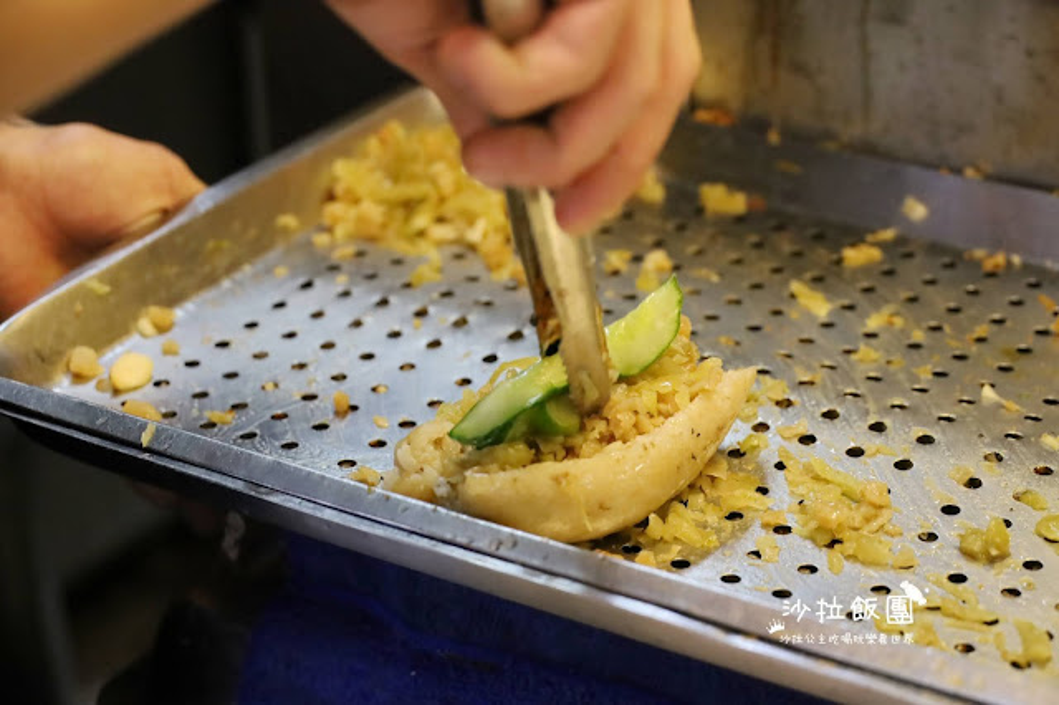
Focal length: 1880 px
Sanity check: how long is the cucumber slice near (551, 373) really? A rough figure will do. Maybe 8 cm.
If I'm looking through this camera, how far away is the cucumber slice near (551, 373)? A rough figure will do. Roughly 59 cm from the viewpoint.
